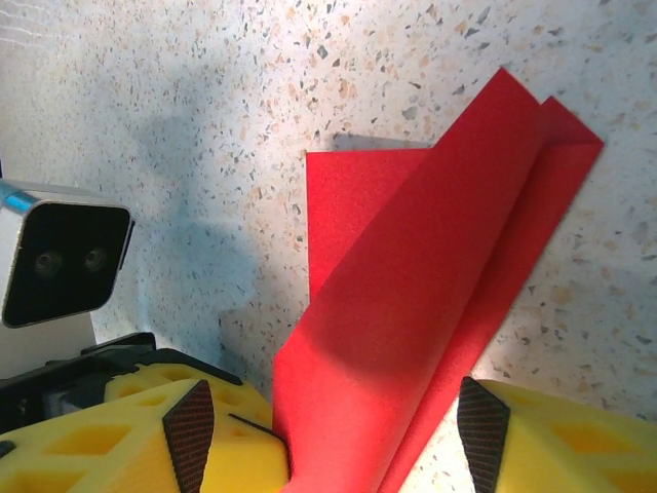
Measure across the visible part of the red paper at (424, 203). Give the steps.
Real size ≈ 11.5 cm
Endpoints: (287, 442), (501, 71)
Size in the image = √((501 − 287)² + (442 − 71)²) = 428 px
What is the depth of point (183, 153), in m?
0.196
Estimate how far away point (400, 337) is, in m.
0.096
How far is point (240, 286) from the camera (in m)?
0.173
